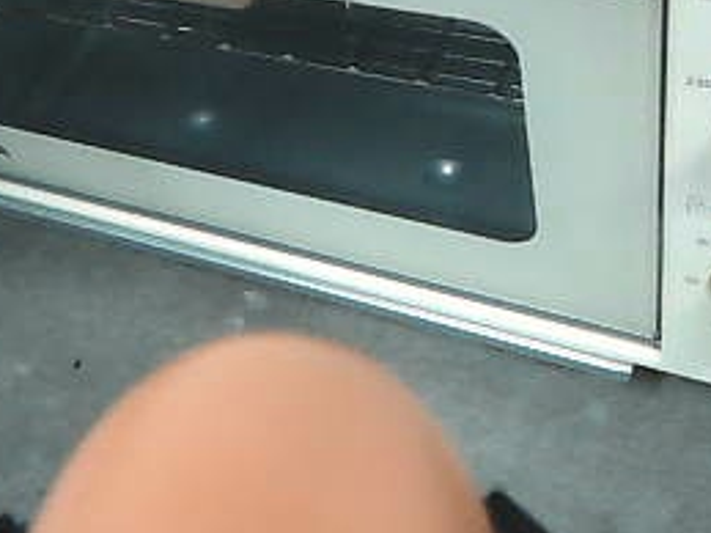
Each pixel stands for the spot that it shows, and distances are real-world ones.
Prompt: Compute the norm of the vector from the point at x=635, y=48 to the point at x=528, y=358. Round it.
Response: Roughly 16 centimetres

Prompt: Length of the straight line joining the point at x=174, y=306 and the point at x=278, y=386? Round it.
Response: Roughly 36 centimetres

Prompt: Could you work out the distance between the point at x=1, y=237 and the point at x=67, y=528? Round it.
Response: Roughly 41 centimetres

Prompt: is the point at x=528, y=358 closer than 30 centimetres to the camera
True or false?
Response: False

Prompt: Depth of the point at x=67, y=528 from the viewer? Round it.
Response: Roughly 9 centimetres

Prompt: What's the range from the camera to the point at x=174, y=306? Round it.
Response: Roughly 45 centimetres

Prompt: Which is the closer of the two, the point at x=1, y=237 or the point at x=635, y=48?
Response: The point at x=635, y=48

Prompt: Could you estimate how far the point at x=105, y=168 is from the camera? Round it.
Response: Roughly 43 centimetres

